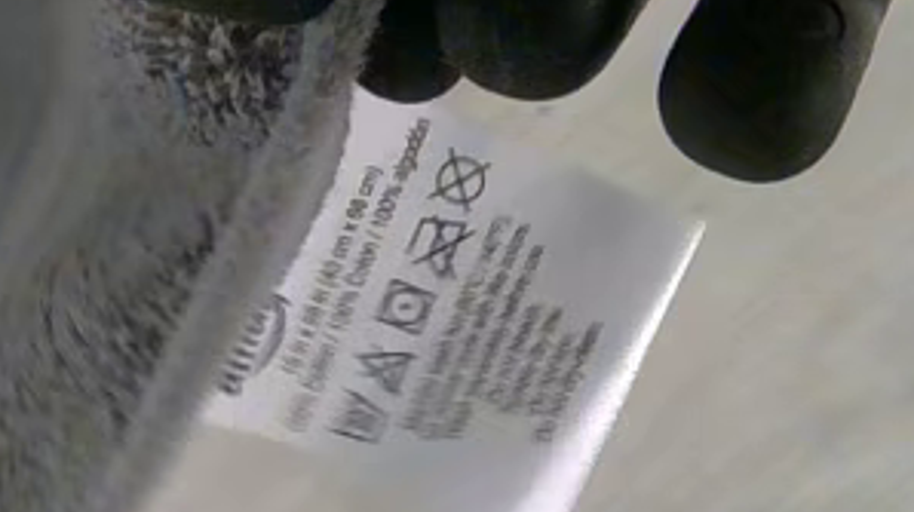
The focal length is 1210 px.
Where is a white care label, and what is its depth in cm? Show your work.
Pixel: (461, 335)
Endpoints: (377, 480), (537, 152)
Size in the image = √((537 − 377)² + (480 − 152)²) = 365 px
Real size ≈ 18.8 cm
Distance = focal length × real size / size in the image = 1210 × 18.8 / 365 = 62.3 cm
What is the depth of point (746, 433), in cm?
58.7
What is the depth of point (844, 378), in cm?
57.8
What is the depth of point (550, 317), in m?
0.609
